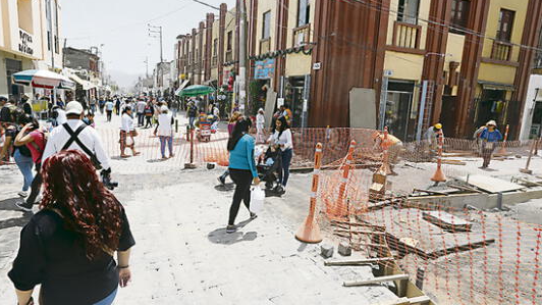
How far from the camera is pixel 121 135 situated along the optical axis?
10.1 m

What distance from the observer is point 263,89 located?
724 inches

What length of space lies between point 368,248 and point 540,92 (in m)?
22.6

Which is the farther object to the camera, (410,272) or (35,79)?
(35,79)

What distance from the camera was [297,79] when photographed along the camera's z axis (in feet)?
51.8

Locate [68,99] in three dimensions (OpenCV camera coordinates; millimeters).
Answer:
(-18478, -4834, 26900)

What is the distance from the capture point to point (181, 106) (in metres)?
36.7

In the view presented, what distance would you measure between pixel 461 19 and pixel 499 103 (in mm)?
5860

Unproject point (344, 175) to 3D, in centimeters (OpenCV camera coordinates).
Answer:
(142, 45, 614)

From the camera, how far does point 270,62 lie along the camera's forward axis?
17713 millimetres

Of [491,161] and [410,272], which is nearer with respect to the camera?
[410,272]

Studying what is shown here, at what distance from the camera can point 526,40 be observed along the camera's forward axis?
18636mm

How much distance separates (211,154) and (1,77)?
11.5 metres

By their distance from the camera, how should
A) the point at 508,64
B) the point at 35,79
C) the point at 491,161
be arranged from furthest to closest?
1. the point at 508,64
2. the point at 491,161
3. the point at 35,79

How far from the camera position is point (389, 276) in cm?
379

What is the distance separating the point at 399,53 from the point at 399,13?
66.8 inches

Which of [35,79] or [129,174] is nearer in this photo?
[129,174]

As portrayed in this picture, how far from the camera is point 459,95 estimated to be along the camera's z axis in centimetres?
1708

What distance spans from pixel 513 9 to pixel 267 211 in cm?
2025

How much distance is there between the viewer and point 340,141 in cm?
1311

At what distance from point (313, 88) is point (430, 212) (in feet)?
27.3

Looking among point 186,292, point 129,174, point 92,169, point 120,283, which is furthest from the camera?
point 129,174

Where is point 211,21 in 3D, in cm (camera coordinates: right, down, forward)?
(-595, -1292, 3003)
